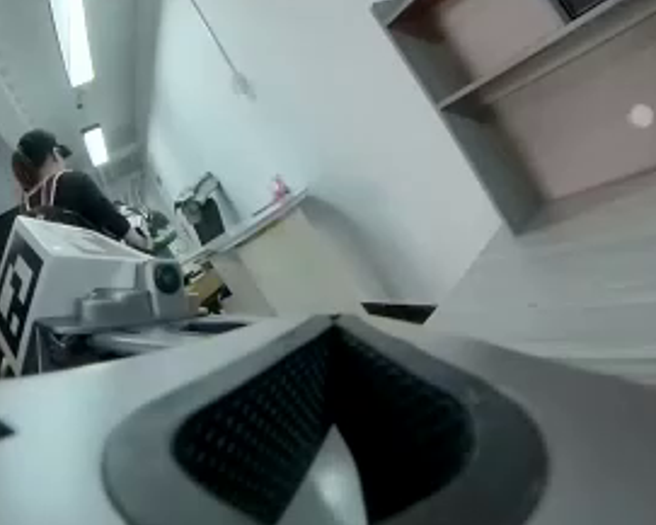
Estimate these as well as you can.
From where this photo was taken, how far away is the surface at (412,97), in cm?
93.8 centimetres

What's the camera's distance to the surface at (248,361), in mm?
87 millimetres

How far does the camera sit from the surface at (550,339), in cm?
48.6 centimetres

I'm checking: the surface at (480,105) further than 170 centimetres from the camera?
No

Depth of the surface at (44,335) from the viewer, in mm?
158 millimetres

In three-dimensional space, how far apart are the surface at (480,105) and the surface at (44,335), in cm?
87.9 centimetres

